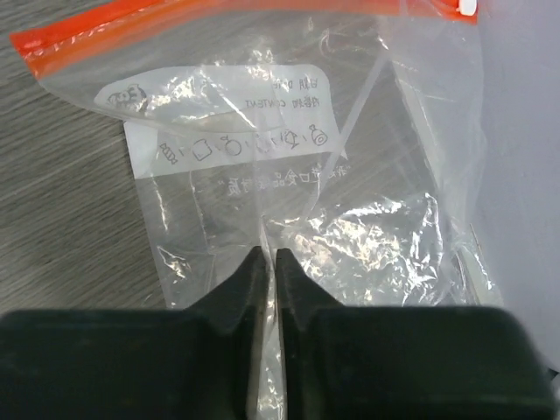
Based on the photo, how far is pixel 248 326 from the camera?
75mm

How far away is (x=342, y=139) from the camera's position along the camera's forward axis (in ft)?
0.704

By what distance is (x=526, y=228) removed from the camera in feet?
0.909

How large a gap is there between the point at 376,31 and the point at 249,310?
0.678ft

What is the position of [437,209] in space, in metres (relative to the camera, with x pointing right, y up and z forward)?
(0.118, 0.003, 0.249)

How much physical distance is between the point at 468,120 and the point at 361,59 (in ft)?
0.334

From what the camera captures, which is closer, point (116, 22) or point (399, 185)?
point (116, 22)

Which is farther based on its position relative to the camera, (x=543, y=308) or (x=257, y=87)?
(x=543, y=308)

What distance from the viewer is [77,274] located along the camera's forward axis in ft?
0.542

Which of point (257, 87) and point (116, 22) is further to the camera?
point (257, 87)

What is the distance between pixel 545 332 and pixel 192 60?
1.244ft

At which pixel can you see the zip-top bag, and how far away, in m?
(289,157), 0.201 m

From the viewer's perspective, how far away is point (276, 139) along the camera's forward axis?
19.7 centimetres

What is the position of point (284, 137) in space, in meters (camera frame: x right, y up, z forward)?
(0.005, 0.044, 0.198)

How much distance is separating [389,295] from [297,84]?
0.150 metres

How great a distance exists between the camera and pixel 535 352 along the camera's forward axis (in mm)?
33

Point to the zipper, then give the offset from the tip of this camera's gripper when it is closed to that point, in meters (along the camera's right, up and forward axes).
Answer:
[131,22], offset (-0.066, 0.109, 0.012)

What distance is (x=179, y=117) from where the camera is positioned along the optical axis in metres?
0.175

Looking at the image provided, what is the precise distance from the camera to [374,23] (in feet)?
0.710
